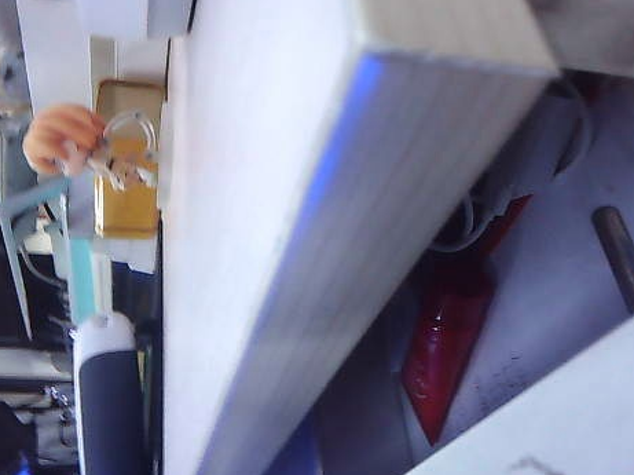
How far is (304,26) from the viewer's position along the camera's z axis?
0.273 feet

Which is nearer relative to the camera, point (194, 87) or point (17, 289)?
point (194, 87)

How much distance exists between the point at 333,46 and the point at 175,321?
0.275m

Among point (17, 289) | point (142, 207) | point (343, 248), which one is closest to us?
point (343, 248)

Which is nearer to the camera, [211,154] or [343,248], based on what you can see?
[343,248]

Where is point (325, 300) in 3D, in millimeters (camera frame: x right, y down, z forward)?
(1, 11, 107)

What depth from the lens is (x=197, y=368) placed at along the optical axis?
20.2 centimetres

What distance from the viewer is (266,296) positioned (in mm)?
106

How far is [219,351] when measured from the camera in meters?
0.155

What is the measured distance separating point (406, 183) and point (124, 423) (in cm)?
40.1

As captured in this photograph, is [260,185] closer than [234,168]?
Yes

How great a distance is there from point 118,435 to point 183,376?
0.204 metres

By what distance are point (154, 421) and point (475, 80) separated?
39.9 centimetres

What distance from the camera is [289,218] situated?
3.50 inches

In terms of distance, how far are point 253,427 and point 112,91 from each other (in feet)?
1.594

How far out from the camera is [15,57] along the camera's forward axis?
0.589 metres

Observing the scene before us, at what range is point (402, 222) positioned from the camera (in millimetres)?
89

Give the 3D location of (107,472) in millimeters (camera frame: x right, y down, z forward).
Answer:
(-137, 155, 420)

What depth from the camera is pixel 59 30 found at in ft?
1.778

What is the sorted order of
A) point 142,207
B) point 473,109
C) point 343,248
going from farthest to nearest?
point 142,207
point 343,248
point 473,109

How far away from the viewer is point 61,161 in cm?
44.4

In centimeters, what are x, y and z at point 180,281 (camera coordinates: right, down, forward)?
(-6.6, 2.1, 30.7)
